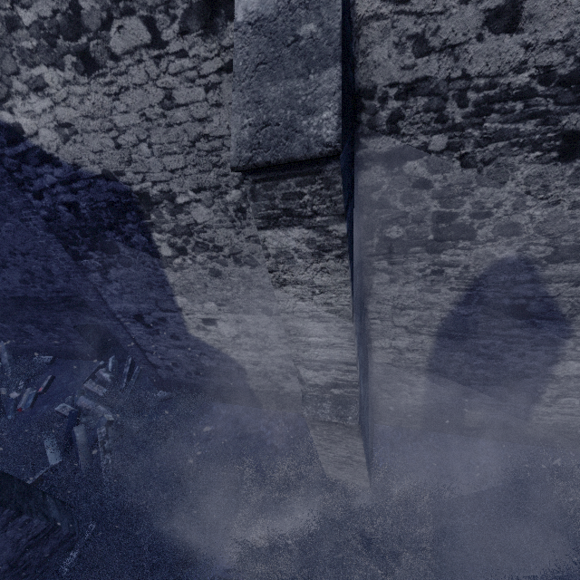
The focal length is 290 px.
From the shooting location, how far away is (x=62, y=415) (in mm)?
6234

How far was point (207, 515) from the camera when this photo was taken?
452cm

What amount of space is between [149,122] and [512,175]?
10.6 feet

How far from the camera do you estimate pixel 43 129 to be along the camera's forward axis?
3.15 meters

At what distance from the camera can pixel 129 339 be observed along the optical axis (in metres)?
5.48

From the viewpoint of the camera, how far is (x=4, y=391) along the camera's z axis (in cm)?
762

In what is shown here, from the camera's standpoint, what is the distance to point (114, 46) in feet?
8.12

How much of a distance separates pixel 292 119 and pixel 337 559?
4702 mm

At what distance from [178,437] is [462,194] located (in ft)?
20.2

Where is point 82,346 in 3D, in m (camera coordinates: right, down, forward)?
(-5.56, 1.52, 7.79)

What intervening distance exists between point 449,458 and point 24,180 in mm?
7076

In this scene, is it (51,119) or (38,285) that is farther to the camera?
(38,285)

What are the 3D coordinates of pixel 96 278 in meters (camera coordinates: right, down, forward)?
(-3.05, -0.18, 4.57)

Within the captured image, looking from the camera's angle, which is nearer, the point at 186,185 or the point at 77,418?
the point at 186,185

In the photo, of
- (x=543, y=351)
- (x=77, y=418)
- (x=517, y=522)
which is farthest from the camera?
(x=77, y=418)

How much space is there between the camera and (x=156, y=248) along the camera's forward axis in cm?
383

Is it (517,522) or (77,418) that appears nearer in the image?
(517,522)

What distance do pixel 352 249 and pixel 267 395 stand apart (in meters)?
3.99

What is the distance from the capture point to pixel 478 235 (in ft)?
8.75

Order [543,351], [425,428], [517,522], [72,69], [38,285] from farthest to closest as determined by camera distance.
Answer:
1. [38,285]
2. [425,428]
3. [517,522]
4. [543,351]
5. [72,69]

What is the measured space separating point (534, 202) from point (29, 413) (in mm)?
10330

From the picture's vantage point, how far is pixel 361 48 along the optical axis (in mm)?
2074

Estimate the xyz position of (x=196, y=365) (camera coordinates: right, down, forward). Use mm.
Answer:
(-1761, 1421, 5445)
